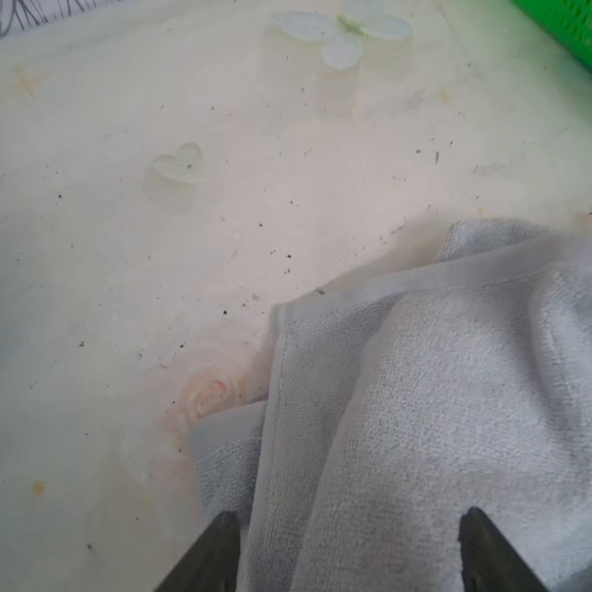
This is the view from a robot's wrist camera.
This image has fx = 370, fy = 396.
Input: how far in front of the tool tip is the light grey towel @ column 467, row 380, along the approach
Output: 5.9 cm
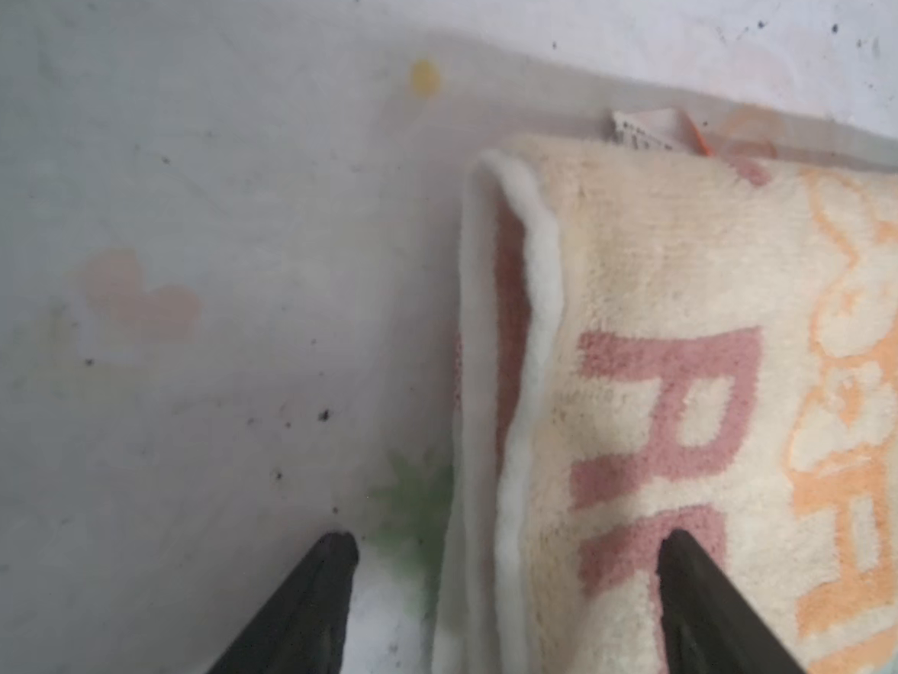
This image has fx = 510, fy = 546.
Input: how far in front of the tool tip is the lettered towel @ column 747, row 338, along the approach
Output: 2.7 cm
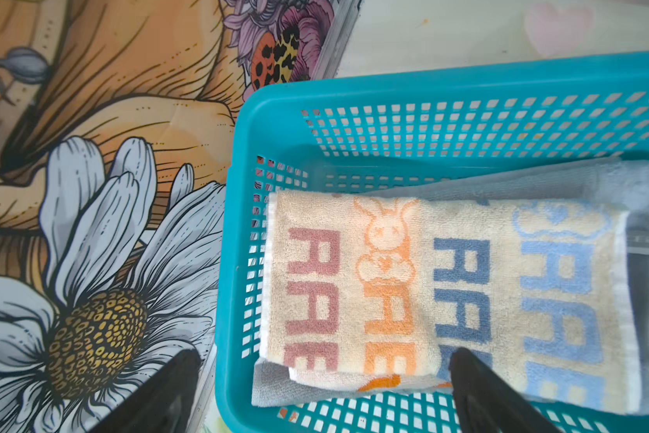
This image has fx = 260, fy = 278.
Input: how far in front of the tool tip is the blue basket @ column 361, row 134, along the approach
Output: 18.1 cm
